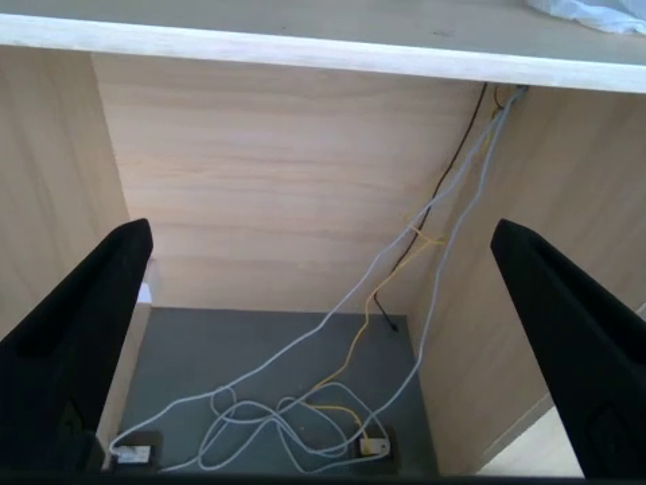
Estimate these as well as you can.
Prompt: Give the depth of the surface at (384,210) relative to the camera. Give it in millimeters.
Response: Approximately 1036 millimeters

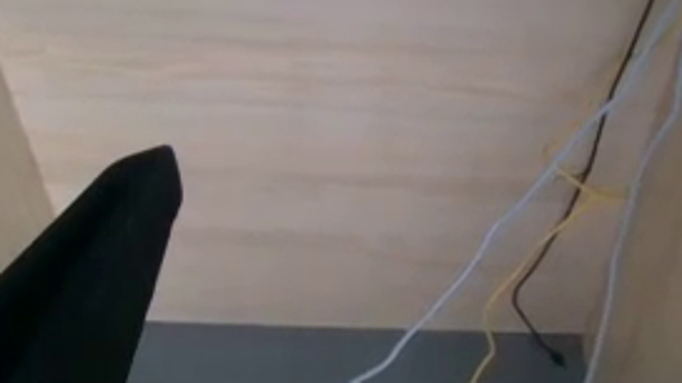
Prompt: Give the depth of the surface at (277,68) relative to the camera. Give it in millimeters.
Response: Approximately 939 millimeters

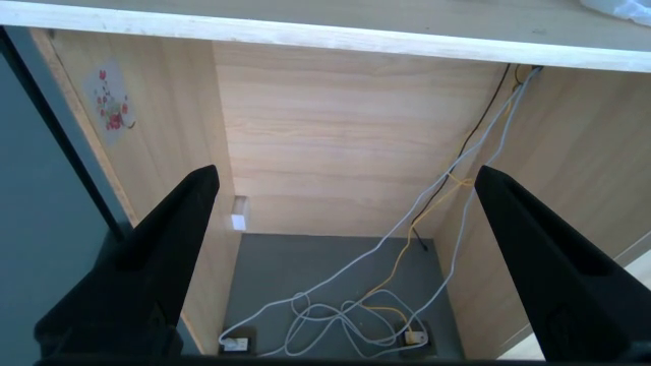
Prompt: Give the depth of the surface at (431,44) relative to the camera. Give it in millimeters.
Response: Approximately 231 millimeters

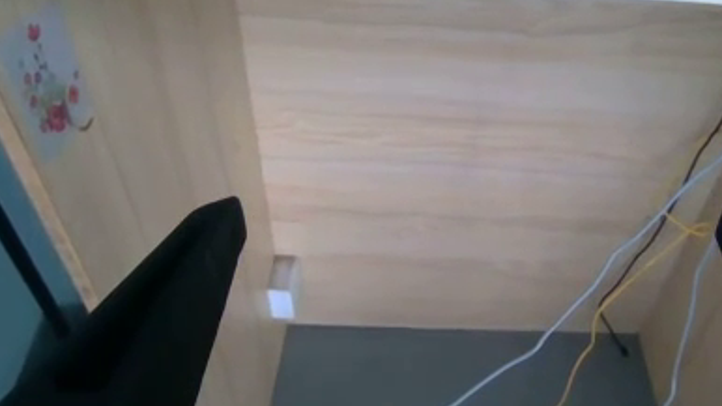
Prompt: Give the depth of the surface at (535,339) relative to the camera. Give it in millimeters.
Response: Approximately 1224 millimeters

